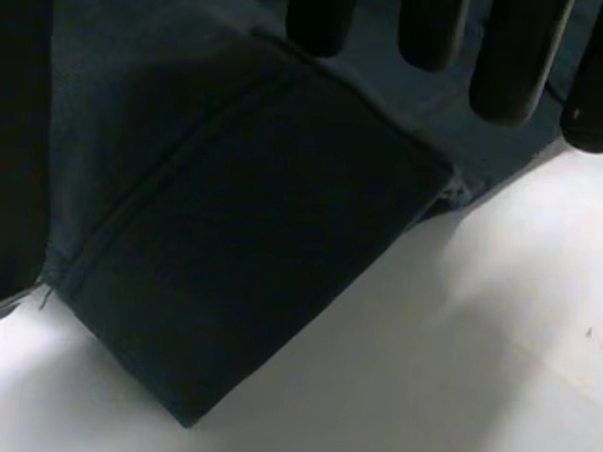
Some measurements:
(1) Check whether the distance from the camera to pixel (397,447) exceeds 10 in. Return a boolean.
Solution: false
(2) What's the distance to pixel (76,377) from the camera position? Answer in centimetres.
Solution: approx. 16.1 cm
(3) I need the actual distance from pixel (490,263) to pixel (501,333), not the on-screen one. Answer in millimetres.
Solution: approx. 28 mm
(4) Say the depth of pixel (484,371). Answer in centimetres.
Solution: approx. 19.1 cm
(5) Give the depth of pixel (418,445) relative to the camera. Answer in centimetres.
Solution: approx. 16.9 cm
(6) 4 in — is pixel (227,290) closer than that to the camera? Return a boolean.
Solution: false
